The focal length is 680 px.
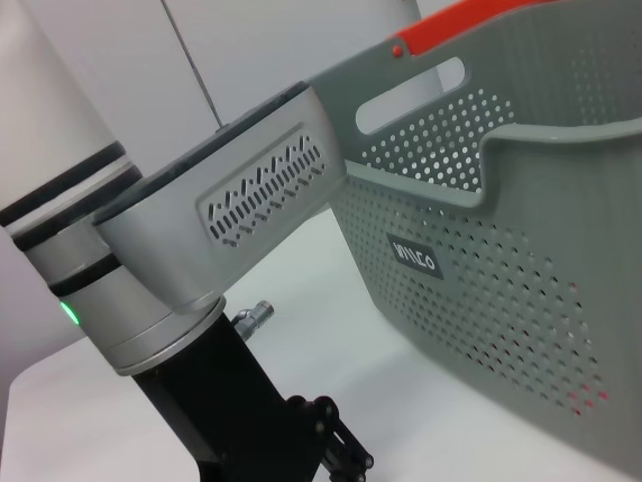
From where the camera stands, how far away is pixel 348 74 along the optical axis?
1.757 feet

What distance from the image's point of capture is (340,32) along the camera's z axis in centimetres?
80.4

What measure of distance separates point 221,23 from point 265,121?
0.495 meters

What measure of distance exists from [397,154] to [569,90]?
0.156 meters

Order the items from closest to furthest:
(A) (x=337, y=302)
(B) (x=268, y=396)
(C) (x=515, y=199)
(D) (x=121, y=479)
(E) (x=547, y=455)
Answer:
(C) (x=515, y=199) → (B) (x=268, y=396) → (E) (x=547, y=455) → (D) (x=121, y=479) → (A) (x=337, y=302)

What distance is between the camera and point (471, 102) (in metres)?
0.589

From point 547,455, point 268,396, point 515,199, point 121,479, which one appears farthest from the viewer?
point 121,479

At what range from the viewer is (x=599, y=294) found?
0.893 ft

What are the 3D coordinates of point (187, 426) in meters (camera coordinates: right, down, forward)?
(-0.058, 0.082, 0.301)

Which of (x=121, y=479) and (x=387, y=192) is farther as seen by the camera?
(x=121, y=479)

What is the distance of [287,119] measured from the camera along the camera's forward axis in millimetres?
314

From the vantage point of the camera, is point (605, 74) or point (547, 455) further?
point (605, 74)

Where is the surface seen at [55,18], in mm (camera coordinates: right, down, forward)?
(-267, -224, 703)

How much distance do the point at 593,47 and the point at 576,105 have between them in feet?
0.193

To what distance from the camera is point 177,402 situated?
0.295 m

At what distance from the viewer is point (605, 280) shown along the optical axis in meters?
0.265

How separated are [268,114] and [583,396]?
198mm

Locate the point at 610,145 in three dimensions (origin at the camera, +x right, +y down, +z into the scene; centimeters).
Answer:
(9.5, -3.1, 22.4)

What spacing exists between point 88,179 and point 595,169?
0.197 metres

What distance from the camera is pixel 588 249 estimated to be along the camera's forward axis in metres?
0.262

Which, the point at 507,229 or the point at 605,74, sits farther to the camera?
the point at 605,74

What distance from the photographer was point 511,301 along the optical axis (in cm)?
33.0

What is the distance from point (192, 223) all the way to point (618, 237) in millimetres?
165
